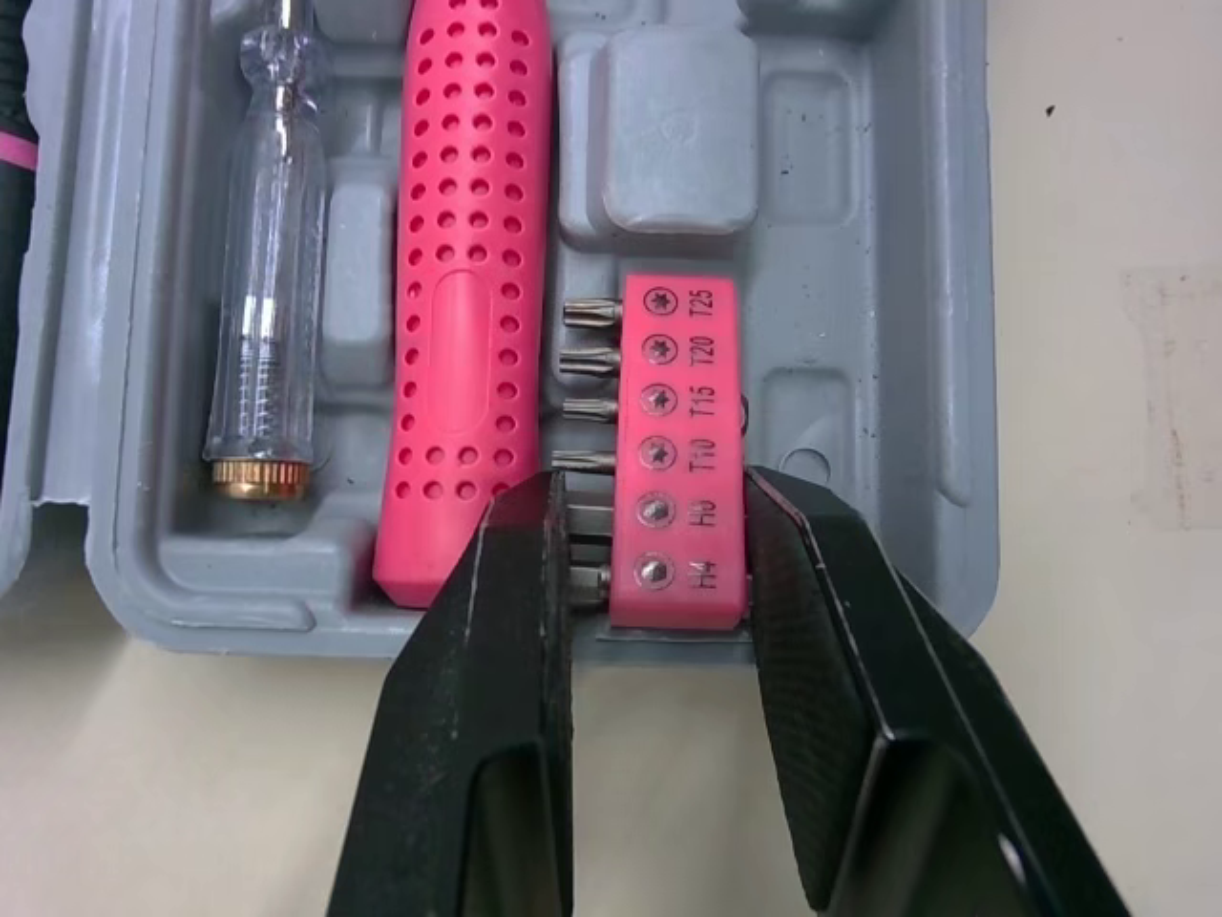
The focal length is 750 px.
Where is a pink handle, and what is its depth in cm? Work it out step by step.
Location: (478, 81)
Edge pixels: (398, 299), (541, 307)
Span in pixels = sqrt((541 - 398)^2 + (307 - 299)^2) = 143 px
Real span: about 2.0 cm
Depth = focal length * real span / span in pixels = 750 * 2.0 / 143 = 10.5 cm
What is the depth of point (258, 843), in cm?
11.7
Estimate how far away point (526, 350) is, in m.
0.103
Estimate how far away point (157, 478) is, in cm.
9.6
